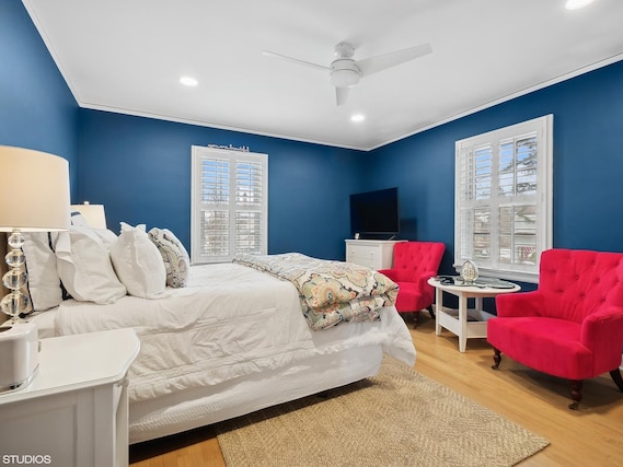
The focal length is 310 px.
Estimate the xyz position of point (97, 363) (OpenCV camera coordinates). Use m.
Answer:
(-0.72, 0.44, 1.05)

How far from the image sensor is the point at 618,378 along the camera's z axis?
224 centimetres

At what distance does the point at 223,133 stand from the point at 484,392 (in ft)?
14.0

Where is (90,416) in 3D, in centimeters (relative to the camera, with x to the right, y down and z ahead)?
(-67, 56, 96)

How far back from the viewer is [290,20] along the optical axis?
7.30 ft

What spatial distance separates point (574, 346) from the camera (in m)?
2.03

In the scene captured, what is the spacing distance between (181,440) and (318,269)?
4.26ft

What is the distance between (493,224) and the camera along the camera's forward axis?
11.9 feet

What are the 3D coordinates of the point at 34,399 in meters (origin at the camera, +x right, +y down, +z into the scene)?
(-0.78, 0.47, 0.89)

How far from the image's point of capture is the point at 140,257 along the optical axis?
1.71 metres

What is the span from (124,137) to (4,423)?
3.82 metres

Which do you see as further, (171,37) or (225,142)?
(225,142)

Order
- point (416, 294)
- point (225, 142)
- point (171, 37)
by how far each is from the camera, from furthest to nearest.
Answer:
point (225, 142) > point (416, 294) > point (171, 37)

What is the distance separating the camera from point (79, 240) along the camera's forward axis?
1621 mm

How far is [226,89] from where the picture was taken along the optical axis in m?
3.30

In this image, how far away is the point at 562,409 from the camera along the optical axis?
205cm

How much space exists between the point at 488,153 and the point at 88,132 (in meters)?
4.80

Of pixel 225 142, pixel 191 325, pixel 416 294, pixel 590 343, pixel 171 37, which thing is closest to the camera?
pixel 191 325

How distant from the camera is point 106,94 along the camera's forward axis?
3.45 metres

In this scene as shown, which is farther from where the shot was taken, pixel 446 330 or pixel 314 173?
pixel 314 173

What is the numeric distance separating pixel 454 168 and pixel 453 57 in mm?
1697

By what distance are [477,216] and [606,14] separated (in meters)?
2.12

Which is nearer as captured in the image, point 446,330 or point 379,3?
point 379,3
